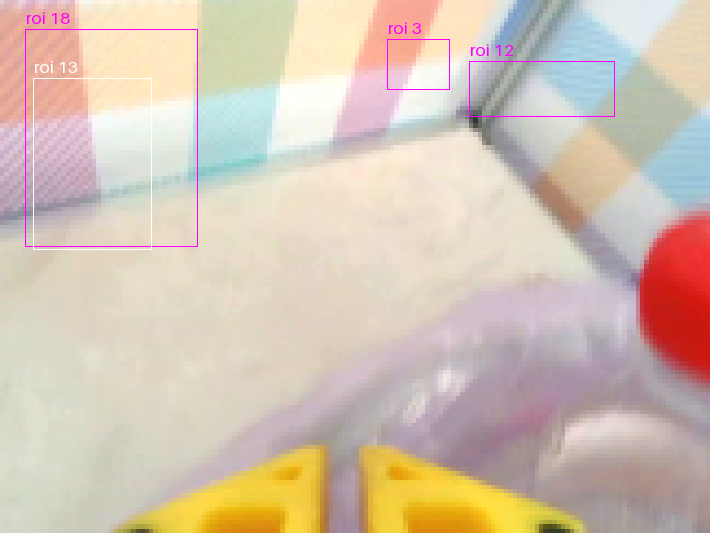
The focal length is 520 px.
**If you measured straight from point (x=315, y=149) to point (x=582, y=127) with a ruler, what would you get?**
~334 millimeters.

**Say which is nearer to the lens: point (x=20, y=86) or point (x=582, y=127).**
Point (x=20, y=86).

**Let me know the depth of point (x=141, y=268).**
~422 millimeters.

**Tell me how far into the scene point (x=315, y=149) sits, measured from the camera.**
~593 millimeters.

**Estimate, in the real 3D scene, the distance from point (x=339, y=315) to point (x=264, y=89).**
~222 millimeters.

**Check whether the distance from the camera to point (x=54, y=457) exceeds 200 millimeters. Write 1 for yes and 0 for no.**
1

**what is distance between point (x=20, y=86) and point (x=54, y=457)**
~253 millimeters.

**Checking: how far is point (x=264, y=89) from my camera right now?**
~483 millimeters.

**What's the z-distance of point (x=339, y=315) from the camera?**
~457 millimeters.

